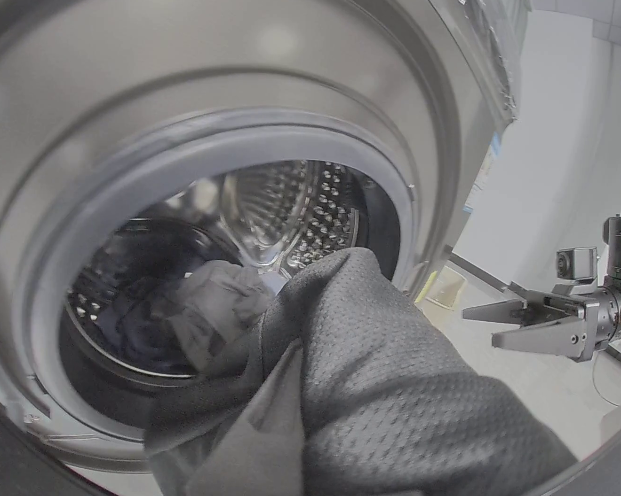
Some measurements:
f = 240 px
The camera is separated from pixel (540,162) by 1560 millimeters.
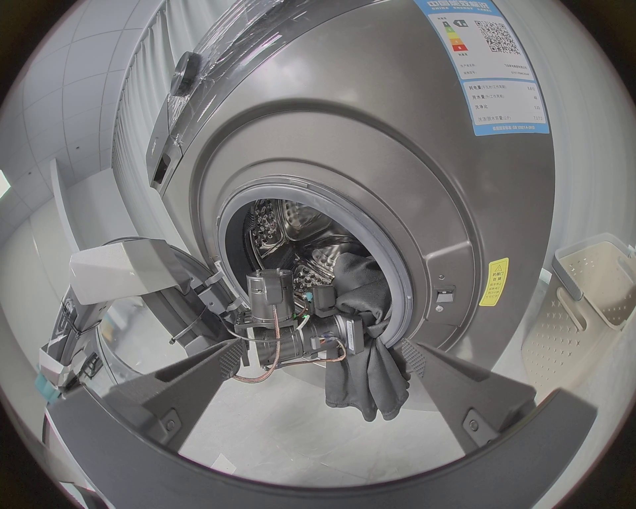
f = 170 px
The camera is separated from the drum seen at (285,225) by 594 millimeters.
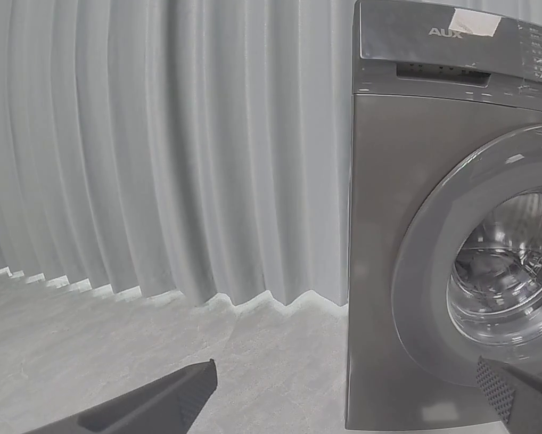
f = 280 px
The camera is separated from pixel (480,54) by 236 millimeters.
